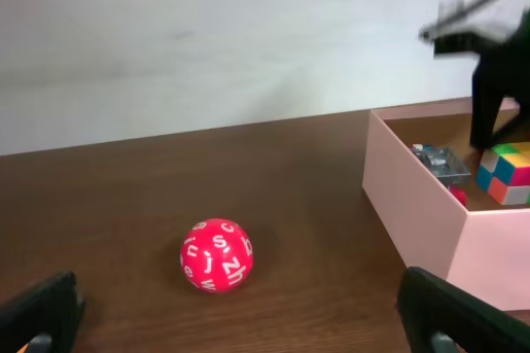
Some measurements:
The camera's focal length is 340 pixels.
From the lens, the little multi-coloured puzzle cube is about 34.2 cm away.
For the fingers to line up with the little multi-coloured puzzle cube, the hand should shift 28.7 cm right.
